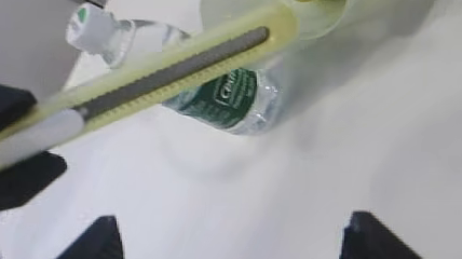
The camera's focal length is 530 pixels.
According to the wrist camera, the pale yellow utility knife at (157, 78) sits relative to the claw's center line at 0.5 in up.
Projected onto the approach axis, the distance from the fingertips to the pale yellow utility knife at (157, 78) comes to 2.6 in.
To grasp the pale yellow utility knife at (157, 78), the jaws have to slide left.
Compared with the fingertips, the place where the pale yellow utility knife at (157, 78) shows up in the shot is higher.
